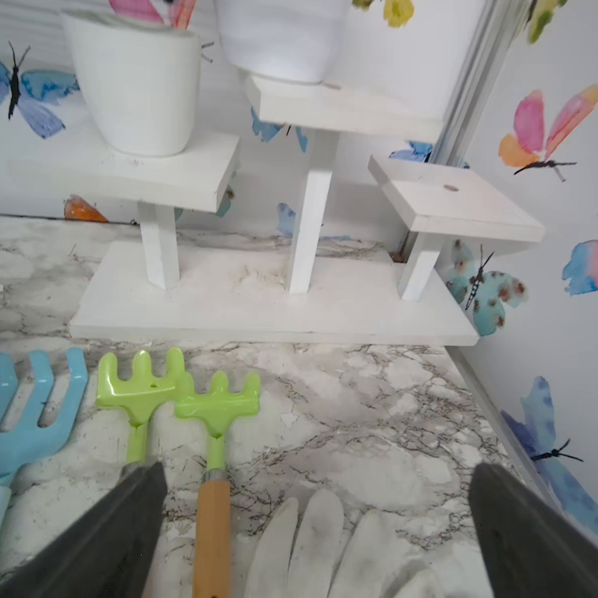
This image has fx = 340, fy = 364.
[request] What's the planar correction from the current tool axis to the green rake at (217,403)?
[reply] You'd move 8.2 centimeters to the left and 12.2 centimeters down.
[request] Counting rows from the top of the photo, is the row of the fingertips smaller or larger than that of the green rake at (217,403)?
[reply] The row number is larger for the fingertips.
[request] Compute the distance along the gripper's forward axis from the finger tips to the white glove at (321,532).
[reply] That'd be 8.3 centimeters.
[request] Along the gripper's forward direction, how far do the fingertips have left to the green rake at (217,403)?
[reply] Approx. 16.2 centimeters.
